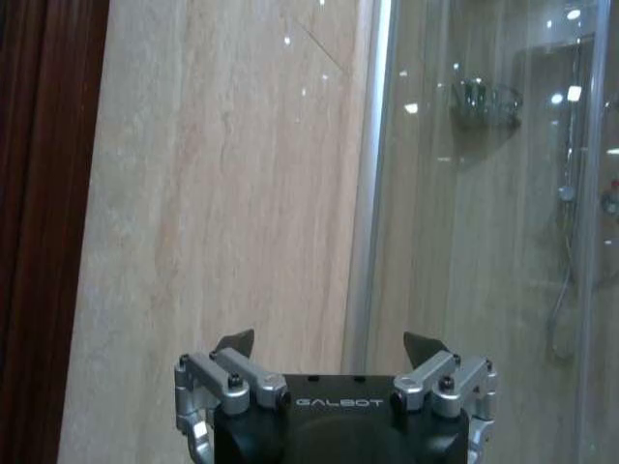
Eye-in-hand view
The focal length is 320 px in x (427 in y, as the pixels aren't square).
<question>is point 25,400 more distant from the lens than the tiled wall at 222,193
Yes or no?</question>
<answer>no</answer>
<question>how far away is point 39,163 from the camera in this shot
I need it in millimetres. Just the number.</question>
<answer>252</answer>
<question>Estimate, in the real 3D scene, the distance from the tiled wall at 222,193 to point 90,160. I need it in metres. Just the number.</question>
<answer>0.156</answer>
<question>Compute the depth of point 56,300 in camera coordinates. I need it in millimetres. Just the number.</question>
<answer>266</answer>
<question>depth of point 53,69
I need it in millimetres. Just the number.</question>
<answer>255</answer>
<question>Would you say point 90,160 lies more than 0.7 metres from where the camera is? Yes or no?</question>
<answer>no</answer>
